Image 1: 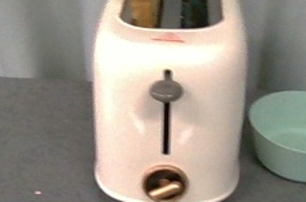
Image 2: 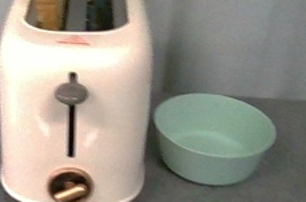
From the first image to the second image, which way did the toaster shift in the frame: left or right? left
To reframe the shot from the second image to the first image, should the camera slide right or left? left
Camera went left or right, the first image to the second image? right
